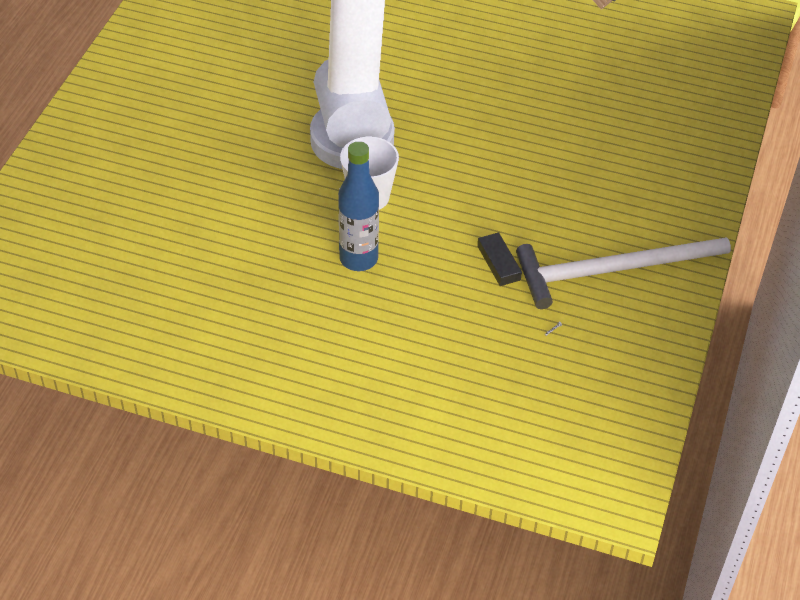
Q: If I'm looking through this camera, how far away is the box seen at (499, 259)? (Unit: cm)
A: 227 centimeters
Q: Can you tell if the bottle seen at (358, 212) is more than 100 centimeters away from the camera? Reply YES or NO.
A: YES
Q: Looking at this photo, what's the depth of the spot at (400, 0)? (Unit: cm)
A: 269 centimeters
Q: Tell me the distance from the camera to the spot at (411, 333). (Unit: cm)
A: 220 centimeters
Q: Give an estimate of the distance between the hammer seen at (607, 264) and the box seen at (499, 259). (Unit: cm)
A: 16 centimeters
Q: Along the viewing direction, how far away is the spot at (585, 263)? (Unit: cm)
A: 226 centimeters
